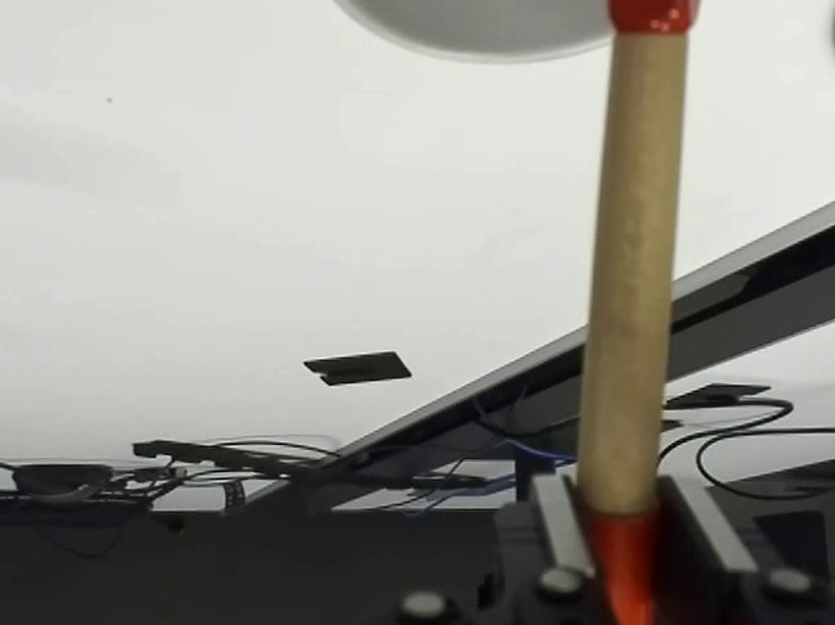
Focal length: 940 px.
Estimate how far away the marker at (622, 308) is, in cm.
15.1
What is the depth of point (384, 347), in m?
0.74
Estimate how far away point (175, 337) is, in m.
0.67
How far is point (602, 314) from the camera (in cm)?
15.6
